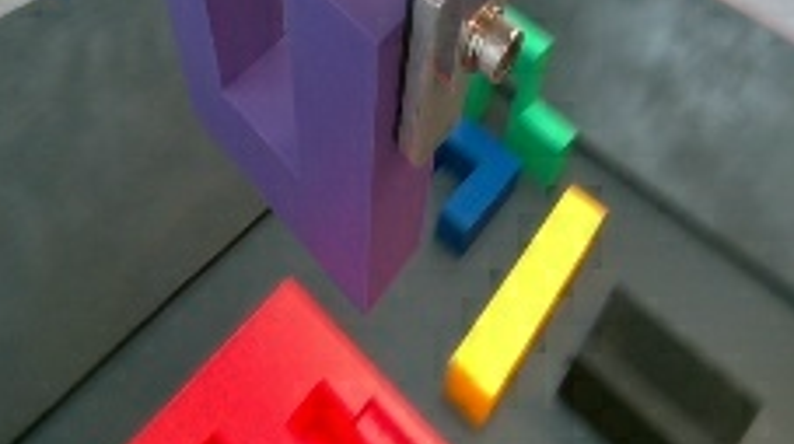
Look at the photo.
End to end, the block seen at (x=480, y=368) spans about 20.2 centimetres.
